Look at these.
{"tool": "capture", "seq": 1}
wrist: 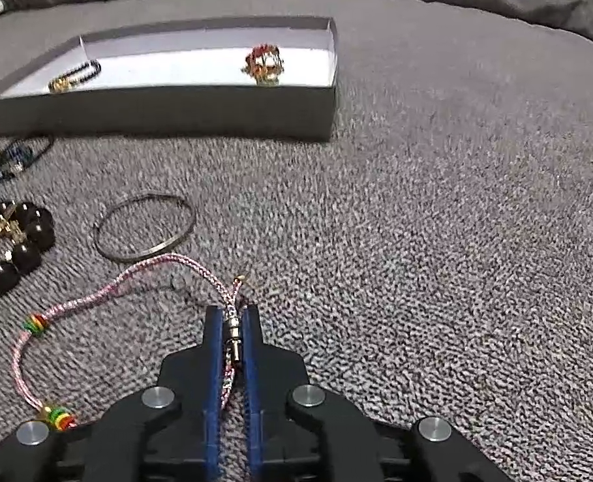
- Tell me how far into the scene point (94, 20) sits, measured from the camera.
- Around 568 mm.
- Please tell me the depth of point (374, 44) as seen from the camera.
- Around 412 mm.
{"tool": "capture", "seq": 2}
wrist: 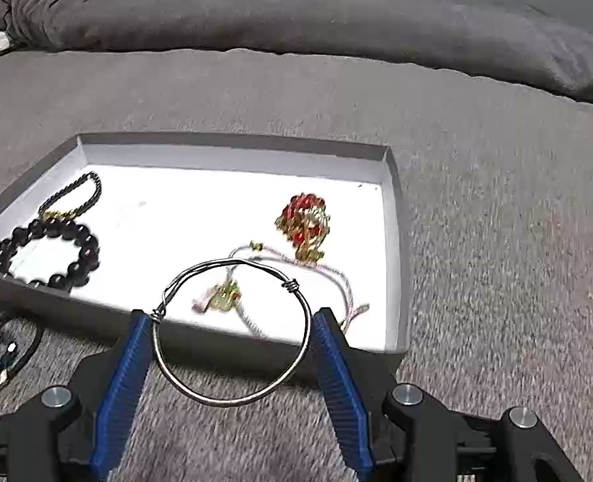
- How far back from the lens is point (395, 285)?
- Around 224 mm.
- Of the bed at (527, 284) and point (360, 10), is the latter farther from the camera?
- Yes.
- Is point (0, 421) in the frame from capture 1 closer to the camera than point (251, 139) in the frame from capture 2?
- Yes.
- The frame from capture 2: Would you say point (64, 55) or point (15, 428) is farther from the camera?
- Point (64, 55).
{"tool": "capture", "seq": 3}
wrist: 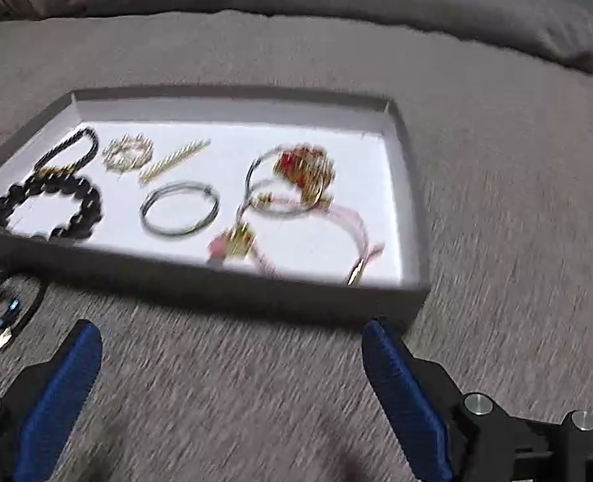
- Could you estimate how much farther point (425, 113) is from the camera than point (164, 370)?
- Around 210 mm.
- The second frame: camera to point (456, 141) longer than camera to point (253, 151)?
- Yes.
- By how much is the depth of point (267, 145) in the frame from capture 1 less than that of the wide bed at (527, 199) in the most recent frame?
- 46 mm.
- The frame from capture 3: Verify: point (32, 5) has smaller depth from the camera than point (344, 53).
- No.
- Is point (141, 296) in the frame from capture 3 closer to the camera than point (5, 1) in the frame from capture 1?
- Yes.
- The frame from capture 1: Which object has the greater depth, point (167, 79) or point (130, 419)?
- Point (167, 79).
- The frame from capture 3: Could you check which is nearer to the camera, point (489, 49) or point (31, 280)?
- Point (31, 280).
